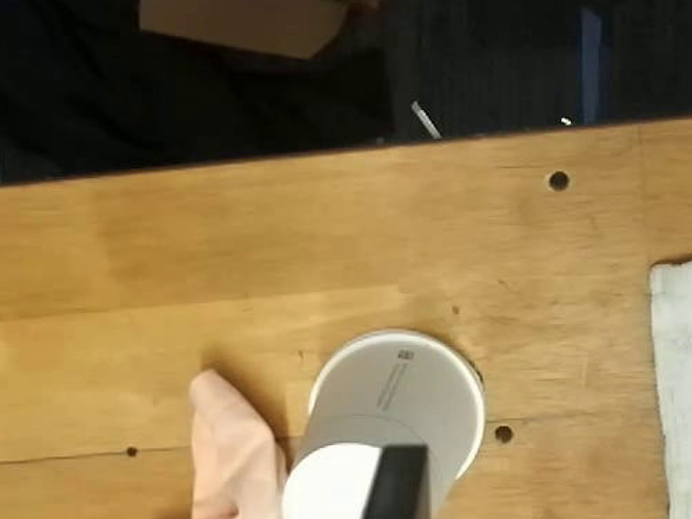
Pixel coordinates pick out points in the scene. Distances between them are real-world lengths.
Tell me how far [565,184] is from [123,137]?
1003mm

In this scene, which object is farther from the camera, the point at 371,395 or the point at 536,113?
the point at 536,113

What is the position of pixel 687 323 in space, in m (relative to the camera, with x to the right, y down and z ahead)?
(0.168, 0.031, 0.487)

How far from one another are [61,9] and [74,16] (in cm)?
1.8

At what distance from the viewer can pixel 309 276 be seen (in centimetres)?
53.0

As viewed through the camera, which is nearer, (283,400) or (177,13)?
(283,400)

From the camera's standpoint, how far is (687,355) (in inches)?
19.28

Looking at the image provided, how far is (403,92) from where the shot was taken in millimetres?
1469

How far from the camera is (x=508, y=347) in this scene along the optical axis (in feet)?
1.69

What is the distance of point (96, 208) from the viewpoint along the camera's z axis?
54.7 centimetres

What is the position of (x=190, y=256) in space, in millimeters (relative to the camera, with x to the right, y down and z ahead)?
(-77, -1, 542)

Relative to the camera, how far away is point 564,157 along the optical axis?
48.6 cm

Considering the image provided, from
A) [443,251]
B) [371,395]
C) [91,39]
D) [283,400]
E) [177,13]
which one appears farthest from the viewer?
[91,39]

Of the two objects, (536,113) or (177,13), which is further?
(536,113)

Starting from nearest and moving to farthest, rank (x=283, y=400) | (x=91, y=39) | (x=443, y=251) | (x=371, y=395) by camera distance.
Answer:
(x=371, y=395) → (x=443, y=251) → (x=283, y=400) → (x=91, y=39)

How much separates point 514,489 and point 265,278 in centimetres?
17.0

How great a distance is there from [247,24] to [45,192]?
0.75 metres

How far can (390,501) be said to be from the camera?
135 mm

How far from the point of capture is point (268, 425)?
1.725 feet

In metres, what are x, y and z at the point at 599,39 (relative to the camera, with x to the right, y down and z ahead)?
(0.351, -0.305, 1.405)

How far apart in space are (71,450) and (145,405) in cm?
5.1

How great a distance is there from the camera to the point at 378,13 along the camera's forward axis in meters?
1.39

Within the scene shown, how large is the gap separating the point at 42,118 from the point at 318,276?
98.7 centimetres
